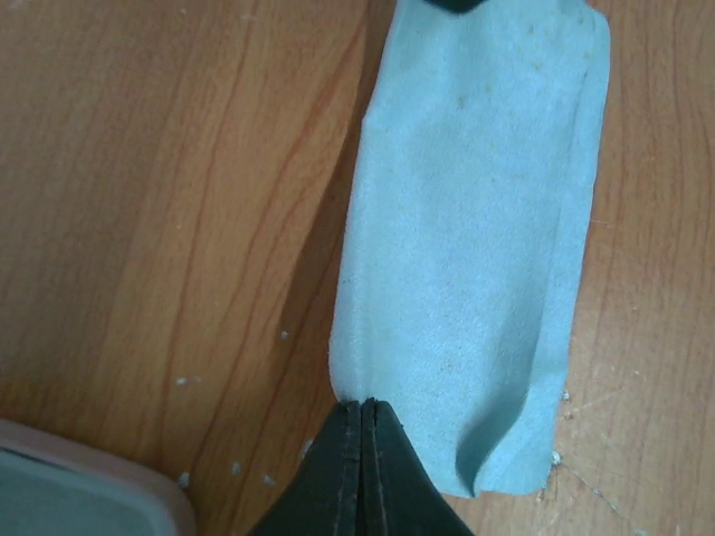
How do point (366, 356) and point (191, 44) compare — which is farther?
point (191, 44)

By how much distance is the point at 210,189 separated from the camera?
4.77 inches

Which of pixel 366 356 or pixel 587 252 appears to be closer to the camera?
pixel 366 356

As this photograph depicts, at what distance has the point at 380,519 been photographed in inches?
2.21

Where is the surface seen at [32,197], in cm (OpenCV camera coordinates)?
(-8.7, -2.0, 11.8)

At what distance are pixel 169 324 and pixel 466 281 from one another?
7.9 cm

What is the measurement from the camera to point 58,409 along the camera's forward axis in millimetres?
109

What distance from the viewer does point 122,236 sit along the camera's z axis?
0.117m

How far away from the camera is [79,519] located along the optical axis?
9.9 cm

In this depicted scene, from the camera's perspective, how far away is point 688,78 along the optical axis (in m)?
0.137

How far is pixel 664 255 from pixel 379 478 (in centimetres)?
11.3

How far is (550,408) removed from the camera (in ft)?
0.373

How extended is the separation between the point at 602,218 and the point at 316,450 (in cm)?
10.7

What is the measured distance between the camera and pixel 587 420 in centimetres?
11.7

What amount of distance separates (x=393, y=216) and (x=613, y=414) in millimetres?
81

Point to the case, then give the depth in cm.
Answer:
(78,493), 9.9 cm

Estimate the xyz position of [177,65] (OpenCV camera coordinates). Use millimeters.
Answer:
(-52, -60, 127)
